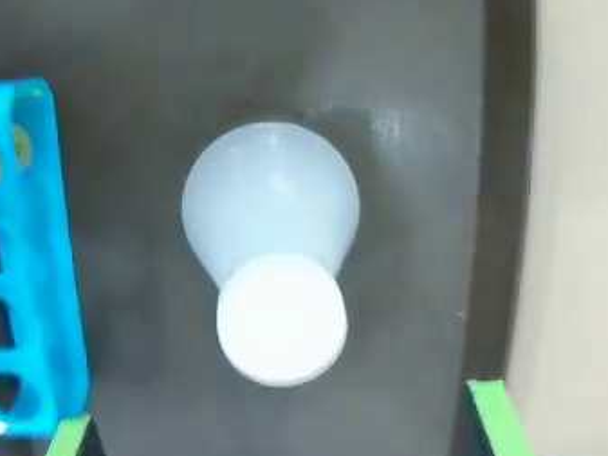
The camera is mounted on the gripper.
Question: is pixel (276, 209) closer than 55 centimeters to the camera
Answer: Yes

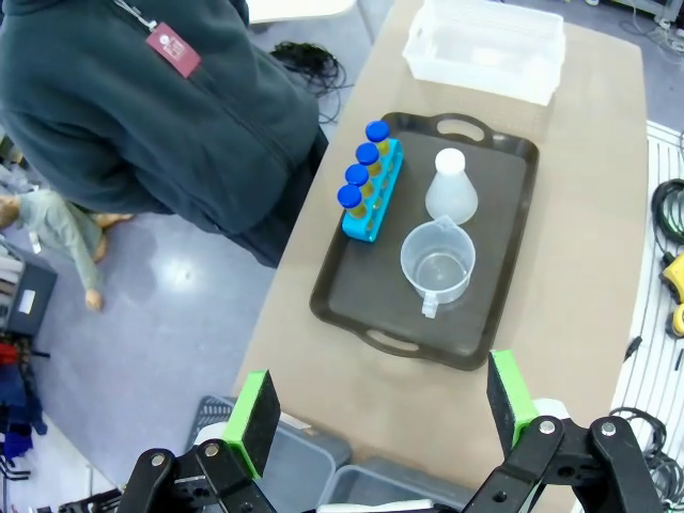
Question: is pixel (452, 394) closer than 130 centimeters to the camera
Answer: Yes

